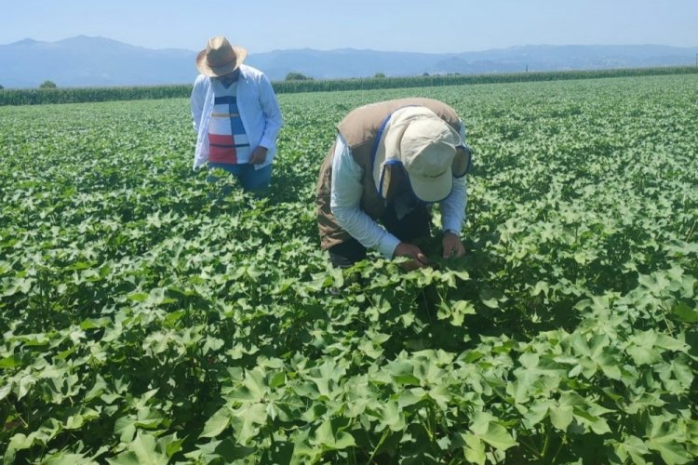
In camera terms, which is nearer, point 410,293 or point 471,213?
point 410,293

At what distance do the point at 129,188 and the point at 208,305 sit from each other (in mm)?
4167

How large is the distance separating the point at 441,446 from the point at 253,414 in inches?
23.6

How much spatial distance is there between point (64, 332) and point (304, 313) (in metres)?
1.00

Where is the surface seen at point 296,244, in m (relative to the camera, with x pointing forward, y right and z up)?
(3.24, -0.32, -0.07)

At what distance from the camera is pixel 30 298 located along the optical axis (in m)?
2.94

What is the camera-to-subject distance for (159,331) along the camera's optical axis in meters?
2.24

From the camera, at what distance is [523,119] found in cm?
1456

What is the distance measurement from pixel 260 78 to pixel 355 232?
8.53 feet

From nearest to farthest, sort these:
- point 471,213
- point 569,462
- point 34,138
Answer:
point 569,462 < point 471,213 < point 34,138

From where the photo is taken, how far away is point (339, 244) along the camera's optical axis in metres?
3.34

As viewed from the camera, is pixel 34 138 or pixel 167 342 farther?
pixel 34 138

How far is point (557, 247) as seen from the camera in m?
2.97

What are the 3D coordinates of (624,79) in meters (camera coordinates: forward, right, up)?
(40.53, 21.23, 11.78)

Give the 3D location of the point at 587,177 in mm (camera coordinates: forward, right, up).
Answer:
(6680, 3027, 702)

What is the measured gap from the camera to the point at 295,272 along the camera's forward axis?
10.0ft

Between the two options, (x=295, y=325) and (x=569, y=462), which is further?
(x=295, y=325)

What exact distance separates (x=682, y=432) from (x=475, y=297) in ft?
3.95

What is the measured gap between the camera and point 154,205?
17.9 feet

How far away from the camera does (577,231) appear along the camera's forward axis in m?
3.23

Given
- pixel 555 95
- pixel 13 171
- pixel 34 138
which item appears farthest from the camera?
pixel 555 95

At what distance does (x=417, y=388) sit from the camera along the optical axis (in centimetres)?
161

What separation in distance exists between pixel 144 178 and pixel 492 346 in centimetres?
571
